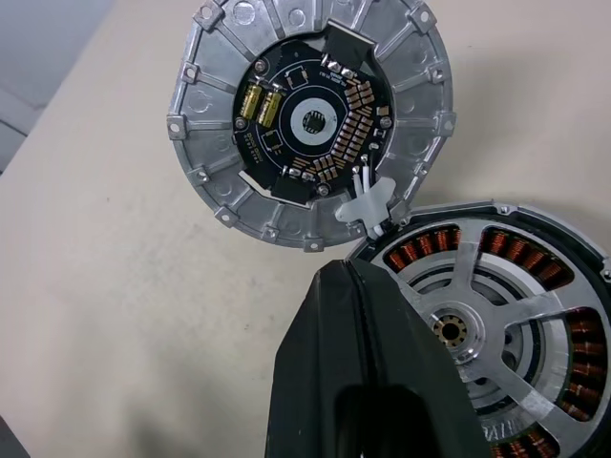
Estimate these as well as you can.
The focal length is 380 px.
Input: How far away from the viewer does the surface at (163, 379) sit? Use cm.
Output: 20.4 cm
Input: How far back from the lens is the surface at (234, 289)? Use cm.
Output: 20.5 cm
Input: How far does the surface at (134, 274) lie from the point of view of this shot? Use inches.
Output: 10.1 in
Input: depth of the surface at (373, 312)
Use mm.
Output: 72 mm
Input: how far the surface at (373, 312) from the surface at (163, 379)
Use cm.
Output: 17.2 cm
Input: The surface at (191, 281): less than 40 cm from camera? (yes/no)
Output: yes
